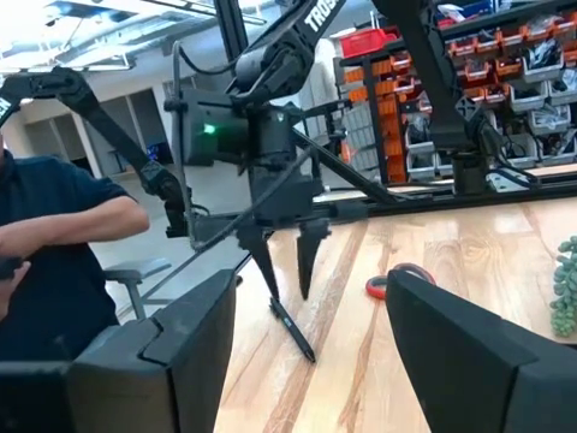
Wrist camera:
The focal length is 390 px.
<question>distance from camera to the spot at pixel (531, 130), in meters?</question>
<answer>1.943 m</answer>
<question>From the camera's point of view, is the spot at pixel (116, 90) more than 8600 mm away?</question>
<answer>no</answer>
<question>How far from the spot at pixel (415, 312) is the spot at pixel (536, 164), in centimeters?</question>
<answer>223.7 cm</answer>
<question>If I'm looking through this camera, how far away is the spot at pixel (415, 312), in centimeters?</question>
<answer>8.7 cm</answer>
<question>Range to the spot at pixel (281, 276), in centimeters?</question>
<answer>56.5 cm</answer>
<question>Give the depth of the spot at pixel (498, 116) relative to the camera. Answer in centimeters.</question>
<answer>203.3 cm</answer>
